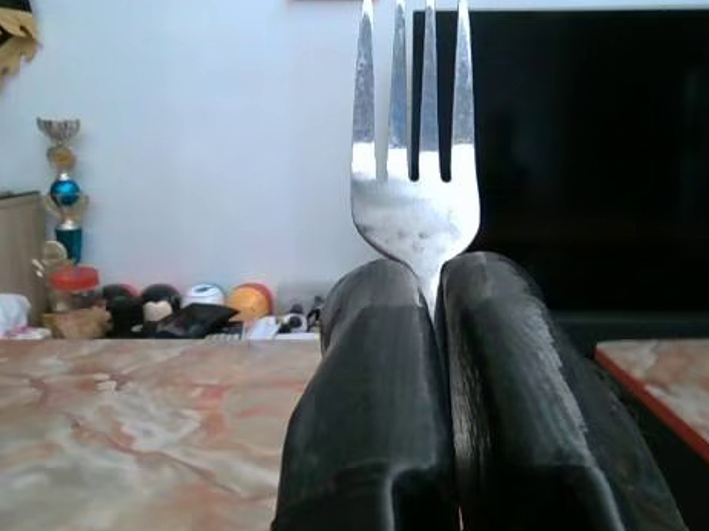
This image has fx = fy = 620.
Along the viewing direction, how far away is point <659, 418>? 65.0 cm
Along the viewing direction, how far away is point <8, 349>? 85.8 cm
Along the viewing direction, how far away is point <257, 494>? 48.3 cm
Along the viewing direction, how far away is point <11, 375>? 76.1 cm
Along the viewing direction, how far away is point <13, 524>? 44.5 cm
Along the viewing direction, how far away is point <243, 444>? 56.8 cm
